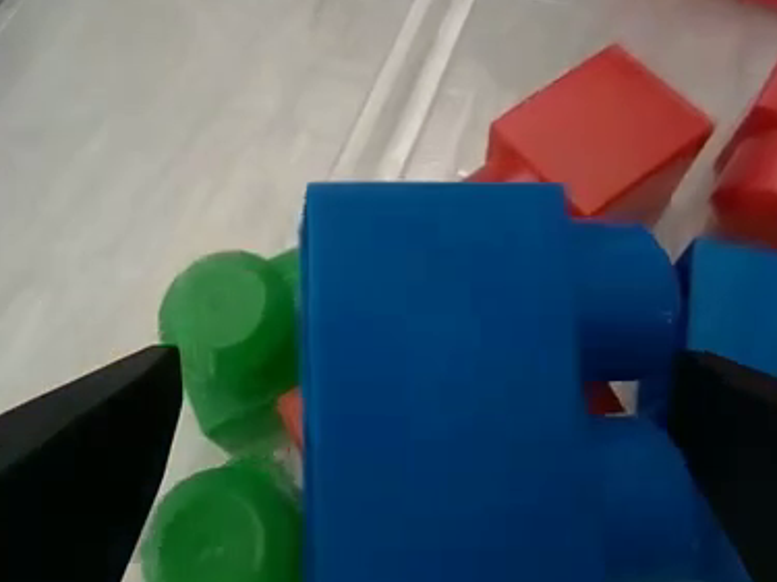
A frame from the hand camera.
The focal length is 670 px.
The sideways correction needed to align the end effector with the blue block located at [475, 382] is 0.7 centimeters to the right.
